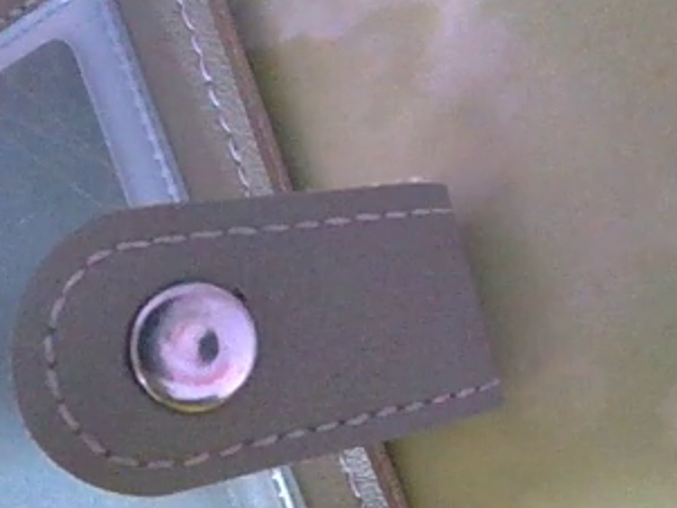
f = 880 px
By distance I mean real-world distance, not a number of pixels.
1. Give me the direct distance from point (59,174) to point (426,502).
2.2 in
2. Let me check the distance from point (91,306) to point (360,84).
1.6 in
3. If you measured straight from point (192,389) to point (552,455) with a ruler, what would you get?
1.5 in
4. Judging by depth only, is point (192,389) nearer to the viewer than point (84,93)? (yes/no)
yes
